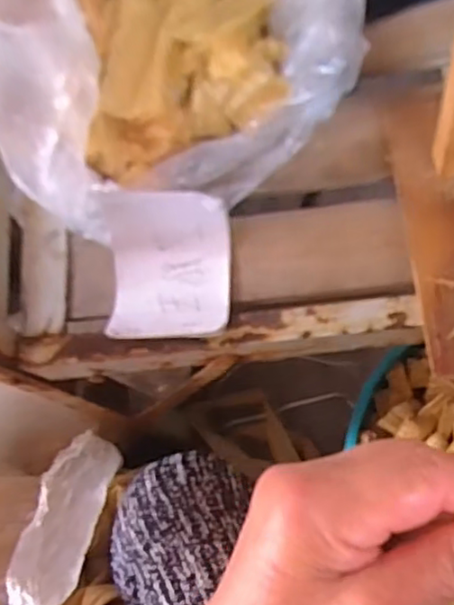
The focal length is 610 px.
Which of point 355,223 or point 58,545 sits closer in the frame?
point 355,223

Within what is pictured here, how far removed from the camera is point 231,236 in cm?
42.8

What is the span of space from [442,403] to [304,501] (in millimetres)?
310

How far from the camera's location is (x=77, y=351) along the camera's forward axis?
1.406ft

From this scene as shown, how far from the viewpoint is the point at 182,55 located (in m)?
0.43

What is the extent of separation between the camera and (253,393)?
746 millimetres

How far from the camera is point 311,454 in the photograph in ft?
2.27

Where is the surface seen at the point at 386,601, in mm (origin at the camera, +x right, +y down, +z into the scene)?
(45, 85, 157)

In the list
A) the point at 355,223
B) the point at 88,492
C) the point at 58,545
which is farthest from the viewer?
the point at 88,492

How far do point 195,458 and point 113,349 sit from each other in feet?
0.29

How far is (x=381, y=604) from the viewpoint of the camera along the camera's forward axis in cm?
15.6

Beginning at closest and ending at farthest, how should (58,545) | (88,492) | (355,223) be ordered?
(355,223)
(58,545)
(88,492)

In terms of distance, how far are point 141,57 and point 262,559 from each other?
33.8 centimetres

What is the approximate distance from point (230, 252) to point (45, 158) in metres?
0.12

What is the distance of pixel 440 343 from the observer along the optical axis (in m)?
0.35

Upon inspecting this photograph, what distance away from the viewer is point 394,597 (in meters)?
0.16

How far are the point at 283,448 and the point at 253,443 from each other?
0.05m

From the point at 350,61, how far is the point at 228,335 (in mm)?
182

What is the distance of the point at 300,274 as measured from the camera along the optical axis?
403mm

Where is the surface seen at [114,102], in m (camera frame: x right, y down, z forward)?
(-0.061, -0.112, 0.427)

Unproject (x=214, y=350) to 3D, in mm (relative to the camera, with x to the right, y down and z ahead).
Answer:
(-6, 34, 408)
